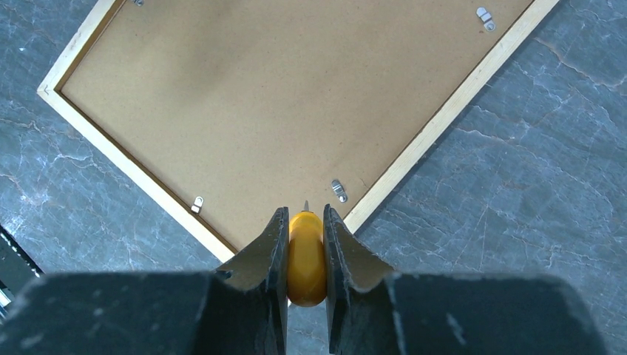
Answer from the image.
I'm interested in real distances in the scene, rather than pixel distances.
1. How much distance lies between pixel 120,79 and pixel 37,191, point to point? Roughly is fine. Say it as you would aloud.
One hundred fifty-nine millimetres.
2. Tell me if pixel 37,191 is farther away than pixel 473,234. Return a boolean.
True
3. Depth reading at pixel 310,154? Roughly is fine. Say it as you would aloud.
Three hundred six millimetres.
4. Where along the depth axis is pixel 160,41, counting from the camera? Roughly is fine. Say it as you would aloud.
Three hundred eighteen millimetres.
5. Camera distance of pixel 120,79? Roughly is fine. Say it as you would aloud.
Three hundred twenty-six millimetres.
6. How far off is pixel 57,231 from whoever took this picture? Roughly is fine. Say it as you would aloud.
Three hundred forty-eight millimetres.
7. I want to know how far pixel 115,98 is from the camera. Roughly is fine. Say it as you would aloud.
Three hundred twenty-eight millimetres.
